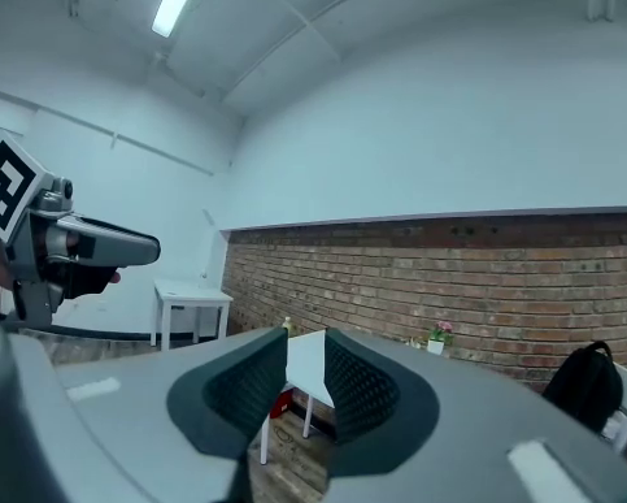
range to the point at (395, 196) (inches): 36.8
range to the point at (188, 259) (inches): 80.4
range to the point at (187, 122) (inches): 71.7
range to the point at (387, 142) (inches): 39.1
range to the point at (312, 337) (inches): 40.6
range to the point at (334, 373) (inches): 4.0
